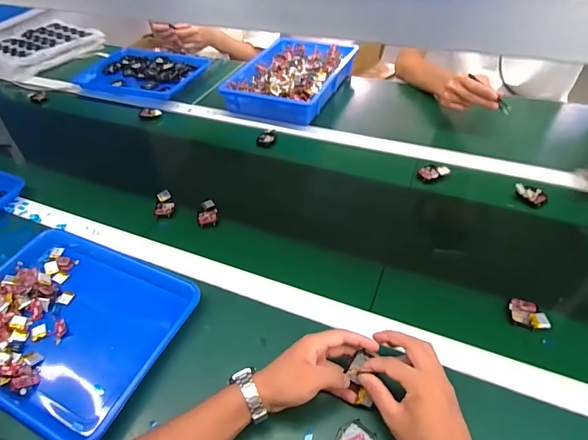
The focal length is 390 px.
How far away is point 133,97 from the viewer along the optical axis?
38.71 inches

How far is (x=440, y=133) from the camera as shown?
37.25 inches

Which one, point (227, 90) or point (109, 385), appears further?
point (227, 90)

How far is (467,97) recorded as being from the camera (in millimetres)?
808

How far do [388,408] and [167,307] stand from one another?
31.9 centimetres

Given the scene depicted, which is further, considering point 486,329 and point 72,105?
point 72,105

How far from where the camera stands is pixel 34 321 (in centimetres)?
53.2

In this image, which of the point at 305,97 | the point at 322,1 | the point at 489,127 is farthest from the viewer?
the point at 489,127

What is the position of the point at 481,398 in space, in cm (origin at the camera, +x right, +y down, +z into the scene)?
(22.6, 21.7, 47.0)

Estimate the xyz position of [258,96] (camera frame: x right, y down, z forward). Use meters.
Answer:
(-0.084, -0.283, 0.901)

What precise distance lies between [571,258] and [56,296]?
3.841 ft

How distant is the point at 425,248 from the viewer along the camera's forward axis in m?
1.215

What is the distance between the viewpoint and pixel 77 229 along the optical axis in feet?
2.190

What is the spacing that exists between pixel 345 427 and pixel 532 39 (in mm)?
405

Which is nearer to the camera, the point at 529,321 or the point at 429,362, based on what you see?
the point at 429,362

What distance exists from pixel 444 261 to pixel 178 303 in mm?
915

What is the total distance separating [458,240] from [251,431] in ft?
3.090

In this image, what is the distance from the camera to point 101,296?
570 millimetres

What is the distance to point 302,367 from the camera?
411mm

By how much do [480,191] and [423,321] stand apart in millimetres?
295

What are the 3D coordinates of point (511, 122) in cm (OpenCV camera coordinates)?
(57.2, -25.5, 106.6)

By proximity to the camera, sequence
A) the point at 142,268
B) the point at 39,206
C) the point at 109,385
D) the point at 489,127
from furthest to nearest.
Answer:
the point at 489,127, the point at 39,206, the point at 142,268, the point at 109,385

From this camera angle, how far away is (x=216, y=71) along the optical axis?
1088 millimetres
